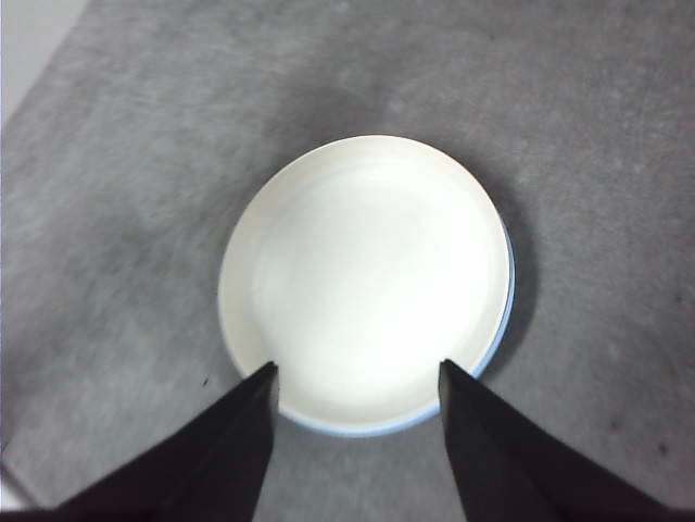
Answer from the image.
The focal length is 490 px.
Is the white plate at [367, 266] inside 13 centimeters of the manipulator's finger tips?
no

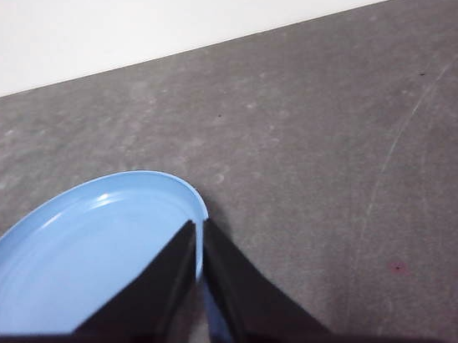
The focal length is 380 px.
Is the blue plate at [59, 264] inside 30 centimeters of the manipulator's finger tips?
yes

